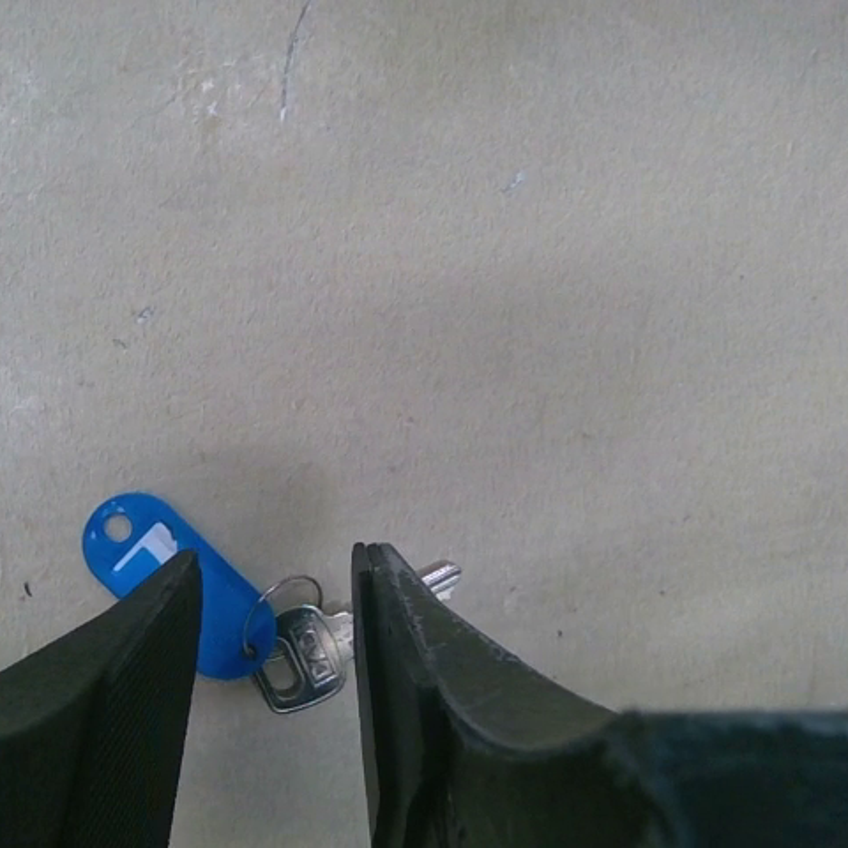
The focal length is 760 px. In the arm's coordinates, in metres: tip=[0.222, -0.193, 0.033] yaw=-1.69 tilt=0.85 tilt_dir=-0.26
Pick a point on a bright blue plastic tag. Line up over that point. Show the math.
Bright blue plastic tag: at (143, 545)
Going straight down, the gripper lands at: (275, 538)
Error right in the picture ≈ -0.029 m
Error up in the picture ≈ -0.001 m
Picture right, in the arm's axes = (cos(yaw), sin(yaw)) = (cos(-1.69), sin(-1.69)) = (-0.119, -0.993)
Picture up, in the arm's axes = (-sin(yaw), cos(yaw)) = (0.993, -0.119)
Move = error right × picture right + error up × picture up = -0.029 × (-0.119, -0.993) + (-0.001) × (0.993, -0.119) = (0.002, 0.029) m
New position = tip + move = (0.222, -0.193) + (0.002, 0.029) = (0.224, -0.164) m
Distance to move = √(0.002² + 0.029²) = 0.029 m
Lined up already (within 0.02 m)? 0.029 ≥ 0.02, so no
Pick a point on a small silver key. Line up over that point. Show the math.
Small silver key: at (310, 663)
Going straight down, the gripper lands at: (275, 538)
Error right in the picture ≈ 0.009 m
Error up in the picture ≈ -0.029 m
Picture right, in the arm's axes = (cos(yaw), sin(yaw)) = (cos(-1.69), sin(-1.69)) = (-0.119, -0.993)
Picture up, in the arm's axes = (-sin(yaw), cos(yaw)) = (0.993, -0.119)
Move = error right × picture right + error up × picture up = 0.009 × (-0.119, -0.993) + (-0.029) × (0.993, -0.119) = (-0.030, -0.005) m
New position = tip + move = (0.222, -0.193) + (-0.030, -0.005) = (0.192, -0.198) m
Distance to move = √((-0.030)² + (-0.005)²) = 0.030 m
Lined up already (within 0.02 m)? 0.030 ≥ 0.02, so no
